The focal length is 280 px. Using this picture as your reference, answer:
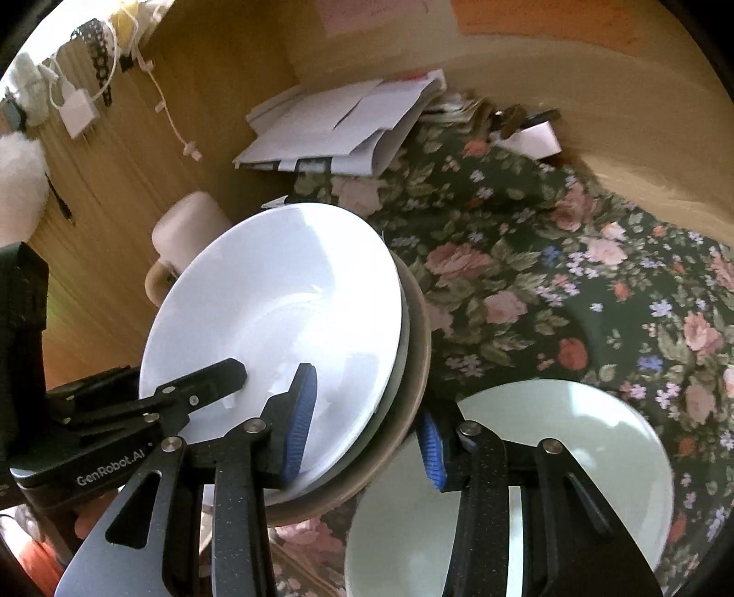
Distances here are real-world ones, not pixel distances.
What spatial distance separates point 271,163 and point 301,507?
0.936 feet

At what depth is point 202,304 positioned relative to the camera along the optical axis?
0.513 ft

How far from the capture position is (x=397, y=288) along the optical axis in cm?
9.5

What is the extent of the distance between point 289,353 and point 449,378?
0.359ft

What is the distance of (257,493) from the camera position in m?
0.052

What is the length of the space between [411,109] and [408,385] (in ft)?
0.735

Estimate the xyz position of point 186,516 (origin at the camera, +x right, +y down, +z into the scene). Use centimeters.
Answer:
(-4.2, 5.1, 4.4)

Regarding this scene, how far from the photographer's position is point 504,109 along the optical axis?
0.244 metres

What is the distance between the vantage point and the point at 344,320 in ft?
0.478

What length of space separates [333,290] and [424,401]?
8.0 cm

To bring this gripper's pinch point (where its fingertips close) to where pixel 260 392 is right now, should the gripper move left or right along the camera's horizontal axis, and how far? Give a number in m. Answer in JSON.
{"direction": "left", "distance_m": 0.056}

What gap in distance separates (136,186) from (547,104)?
0.465m

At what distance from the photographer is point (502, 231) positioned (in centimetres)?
25.7

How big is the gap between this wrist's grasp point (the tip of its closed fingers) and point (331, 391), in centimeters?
1.6

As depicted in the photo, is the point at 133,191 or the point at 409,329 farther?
the point at 133,191

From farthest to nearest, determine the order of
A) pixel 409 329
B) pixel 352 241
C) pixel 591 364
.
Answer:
pixel 591 364 → pixel 352 241 → pixel 409 329

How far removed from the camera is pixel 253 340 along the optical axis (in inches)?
6.41

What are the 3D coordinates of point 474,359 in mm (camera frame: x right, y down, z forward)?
(83, 40, 191)

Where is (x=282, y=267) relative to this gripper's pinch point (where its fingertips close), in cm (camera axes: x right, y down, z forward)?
(-4.6, -5.8, 3.1)

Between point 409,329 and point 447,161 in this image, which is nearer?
point 409,329

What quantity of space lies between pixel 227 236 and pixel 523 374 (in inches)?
8.42

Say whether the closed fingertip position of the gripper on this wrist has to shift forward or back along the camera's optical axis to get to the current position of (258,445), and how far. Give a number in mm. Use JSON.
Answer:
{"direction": "back", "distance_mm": 61}

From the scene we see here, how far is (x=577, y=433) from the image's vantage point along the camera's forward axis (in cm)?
11.5

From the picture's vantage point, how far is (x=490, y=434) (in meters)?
0.071

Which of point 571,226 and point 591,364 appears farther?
point 571,226

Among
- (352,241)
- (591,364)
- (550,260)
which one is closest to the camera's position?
(352,241)

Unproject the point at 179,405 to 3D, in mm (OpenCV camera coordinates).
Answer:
(-82, 46, 105)
